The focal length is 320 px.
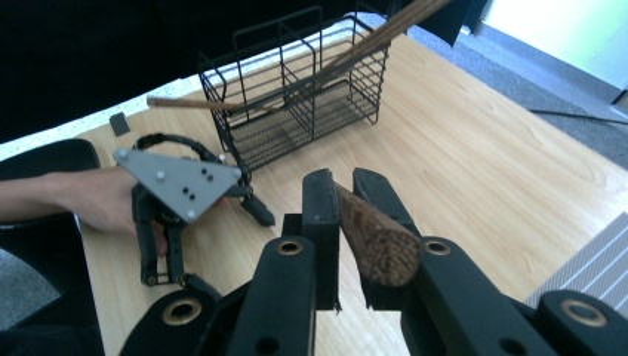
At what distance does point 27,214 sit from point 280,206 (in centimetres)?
25.0

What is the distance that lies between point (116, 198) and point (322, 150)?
0.24 metres

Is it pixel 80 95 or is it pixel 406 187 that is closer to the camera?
pixel 406 187

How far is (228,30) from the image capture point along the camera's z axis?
1.26m

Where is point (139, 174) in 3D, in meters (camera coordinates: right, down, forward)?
(-0.121, -0.002, 0.225)

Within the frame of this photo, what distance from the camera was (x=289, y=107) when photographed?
44.5 cm

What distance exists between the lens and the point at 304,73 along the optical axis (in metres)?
0.54

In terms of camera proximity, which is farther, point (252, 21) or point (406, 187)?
point (252, 21)

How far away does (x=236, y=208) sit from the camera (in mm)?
381

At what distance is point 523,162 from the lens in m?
0.41

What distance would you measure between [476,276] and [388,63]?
0.55 metres

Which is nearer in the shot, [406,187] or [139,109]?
[406,187]

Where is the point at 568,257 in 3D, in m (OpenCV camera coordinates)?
(0.265, 0.083, 0.332)

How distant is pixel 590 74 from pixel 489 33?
544 mm

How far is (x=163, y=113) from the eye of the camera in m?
0.49

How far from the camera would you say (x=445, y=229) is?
35.6 cm

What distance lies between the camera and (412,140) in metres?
0.44
